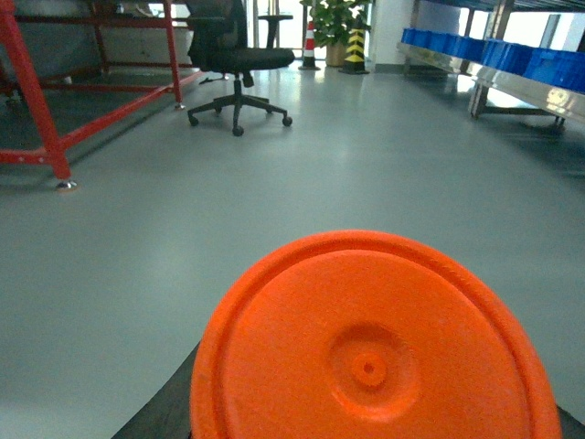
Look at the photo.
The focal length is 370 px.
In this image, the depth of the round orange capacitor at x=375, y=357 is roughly 0.072 m.
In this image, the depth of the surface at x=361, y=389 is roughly 0.071 m.
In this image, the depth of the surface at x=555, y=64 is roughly 1.665 m.
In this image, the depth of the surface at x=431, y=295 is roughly 0.070 m.
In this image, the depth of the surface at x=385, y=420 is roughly 0.069 m.
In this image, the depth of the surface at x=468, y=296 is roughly 0.070 m.
